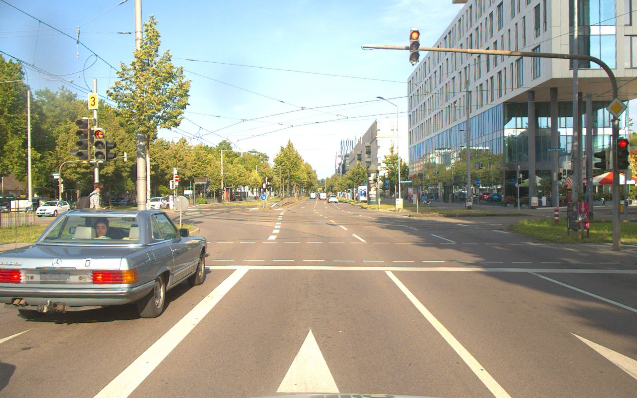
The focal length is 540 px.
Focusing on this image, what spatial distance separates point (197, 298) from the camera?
7874 mm

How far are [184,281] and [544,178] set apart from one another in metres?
48.3

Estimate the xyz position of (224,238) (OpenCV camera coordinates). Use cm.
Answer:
(-340, 141, 1844)

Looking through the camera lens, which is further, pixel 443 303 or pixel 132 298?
pixel 443 303

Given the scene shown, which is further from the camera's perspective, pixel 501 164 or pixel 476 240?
pixel 501 164

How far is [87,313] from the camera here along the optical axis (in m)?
6.30

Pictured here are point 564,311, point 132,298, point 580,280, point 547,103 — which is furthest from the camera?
point 547,103

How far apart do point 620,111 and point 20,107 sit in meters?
59.4

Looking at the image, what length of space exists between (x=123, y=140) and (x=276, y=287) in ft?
231

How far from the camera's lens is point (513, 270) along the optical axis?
37.3 ft

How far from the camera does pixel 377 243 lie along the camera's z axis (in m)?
16.7

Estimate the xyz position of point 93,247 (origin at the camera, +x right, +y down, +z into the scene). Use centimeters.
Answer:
(-273, 59, 635)

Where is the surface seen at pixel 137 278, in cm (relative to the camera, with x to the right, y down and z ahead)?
(-203, 87, 587)

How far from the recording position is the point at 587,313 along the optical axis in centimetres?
717

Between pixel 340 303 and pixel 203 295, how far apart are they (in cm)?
217

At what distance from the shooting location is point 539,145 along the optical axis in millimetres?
57637

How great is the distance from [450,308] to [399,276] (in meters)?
2.98

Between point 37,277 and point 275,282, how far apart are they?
436 centimetres

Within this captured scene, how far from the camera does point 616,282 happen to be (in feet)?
32.3

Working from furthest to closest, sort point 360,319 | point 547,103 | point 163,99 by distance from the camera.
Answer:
point 547,103 → point 163,99 → point 360,319

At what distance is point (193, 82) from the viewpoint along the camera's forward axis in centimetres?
1848

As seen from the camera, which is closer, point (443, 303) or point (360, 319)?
point (360, 319)

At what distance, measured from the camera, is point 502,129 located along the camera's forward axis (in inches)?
2277
